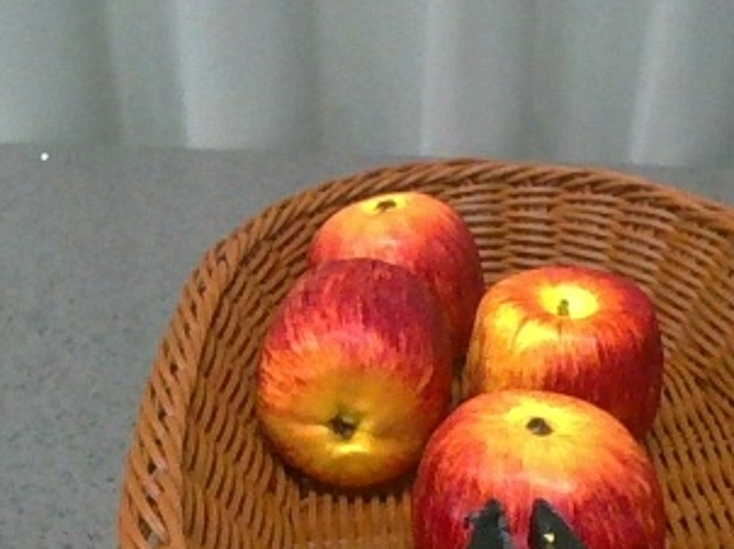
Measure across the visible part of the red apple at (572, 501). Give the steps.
Physical size ≈ 6.4 cm
Opposite edges: (411, 500), (662, 503)
Size in the image = √((662 - 411)² + (503 - 500)²) = 251 px
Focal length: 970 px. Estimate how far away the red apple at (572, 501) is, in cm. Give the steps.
Distance from the camera = focal length · physical size / size in the image = 970 · 6.4 / 251 = 24.7 cm
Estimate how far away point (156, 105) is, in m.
0.67
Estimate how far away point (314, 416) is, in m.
0.30
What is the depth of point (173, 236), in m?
0.53
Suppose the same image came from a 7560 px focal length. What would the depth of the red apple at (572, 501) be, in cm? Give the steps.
Distance from the camera = focal length · physical size / size in the image = 7560 · 6.4 / 251 = 192.8 cm
